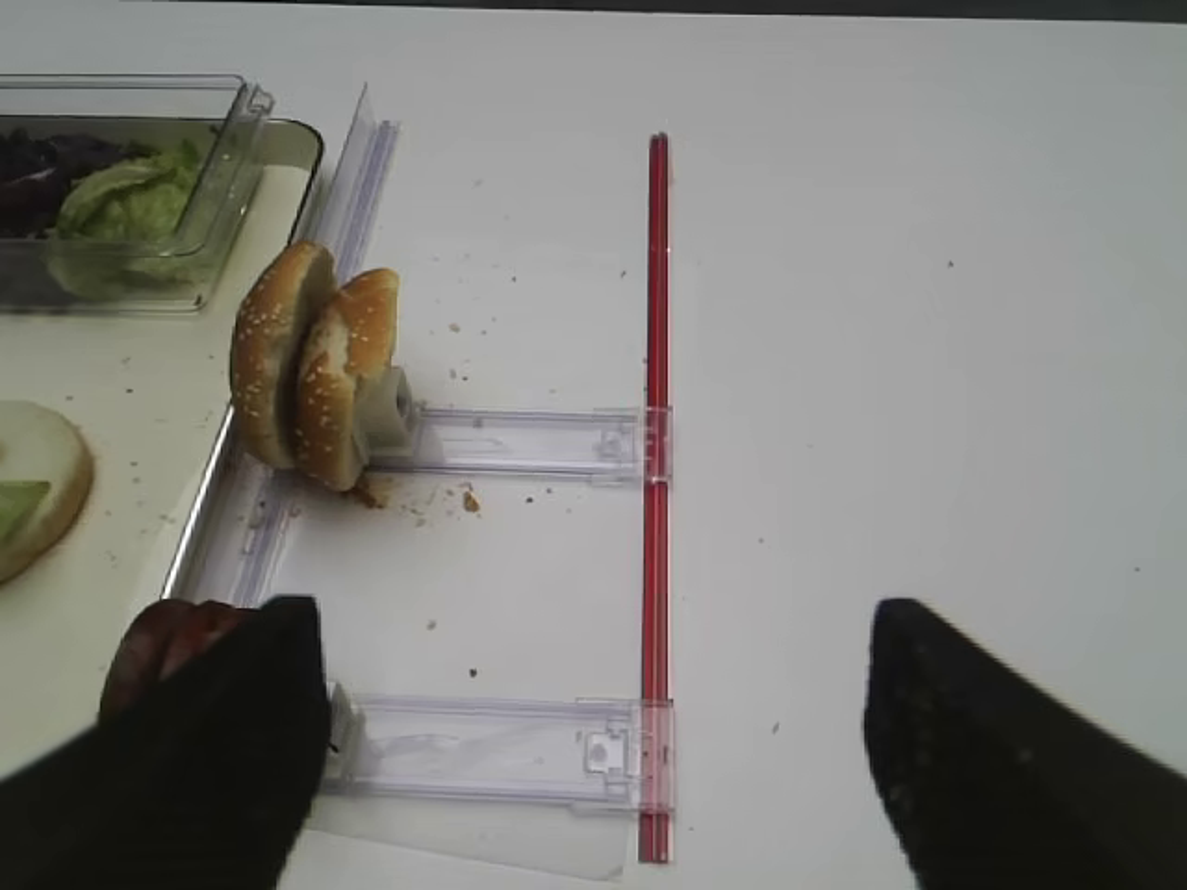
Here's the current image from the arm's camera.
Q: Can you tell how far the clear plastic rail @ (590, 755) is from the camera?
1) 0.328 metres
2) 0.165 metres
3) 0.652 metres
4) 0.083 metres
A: 1
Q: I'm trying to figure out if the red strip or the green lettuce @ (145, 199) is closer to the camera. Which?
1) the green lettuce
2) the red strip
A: 2
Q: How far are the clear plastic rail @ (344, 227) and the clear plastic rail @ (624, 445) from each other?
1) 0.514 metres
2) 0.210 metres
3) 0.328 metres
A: 2
